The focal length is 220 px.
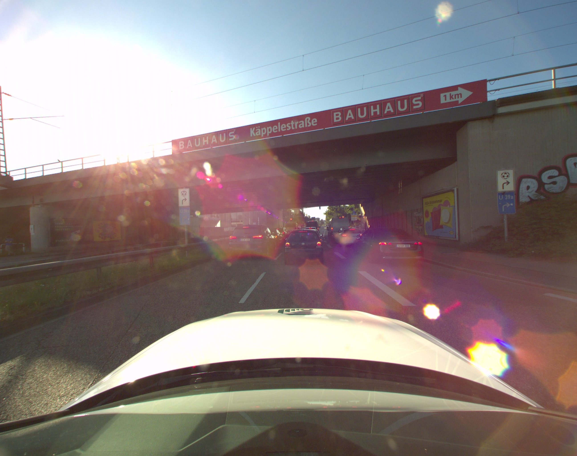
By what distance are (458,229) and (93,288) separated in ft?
48.0

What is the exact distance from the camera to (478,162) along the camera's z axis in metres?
10.2

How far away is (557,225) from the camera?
7.83 metres

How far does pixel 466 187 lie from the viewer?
10512 millimetres

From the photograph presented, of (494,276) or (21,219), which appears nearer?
(494,276)

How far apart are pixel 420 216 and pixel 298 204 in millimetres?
20466

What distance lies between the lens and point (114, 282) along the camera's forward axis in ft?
18.8

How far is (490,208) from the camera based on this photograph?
33.0 ft

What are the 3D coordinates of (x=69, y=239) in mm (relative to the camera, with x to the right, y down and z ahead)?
(-24207, 1411, 23418)

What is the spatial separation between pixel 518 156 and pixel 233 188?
57.0 feet

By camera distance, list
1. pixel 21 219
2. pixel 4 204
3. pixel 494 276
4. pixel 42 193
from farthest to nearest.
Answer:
1. pixel 21 219
2. pixel 4 204
3. pixel 42 193
4. pixel 494 276

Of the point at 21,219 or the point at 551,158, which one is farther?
the point at 21,219

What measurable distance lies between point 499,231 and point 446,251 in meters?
2.36

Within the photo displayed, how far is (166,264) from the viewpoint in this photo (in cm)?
807

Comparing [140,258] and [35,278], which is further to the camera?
[140,258]

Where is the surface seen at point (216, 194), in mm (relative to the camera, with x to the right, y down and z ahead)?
(-7347, -3117, 20914)

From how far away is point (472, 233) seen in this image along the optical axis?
33.8 feet

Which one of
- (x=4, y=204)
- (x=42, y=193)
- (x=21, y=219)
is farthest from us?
(x=21, y=219)

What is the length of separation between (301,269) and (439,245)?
9.92 m

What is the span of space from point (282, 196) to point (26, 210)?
30881mm

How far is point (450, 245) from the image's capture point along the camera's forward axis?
477 inches

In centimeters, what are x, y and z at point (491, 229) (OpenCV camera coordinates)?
(929, 14, 1006)

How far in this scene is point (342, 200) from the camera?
106 ft
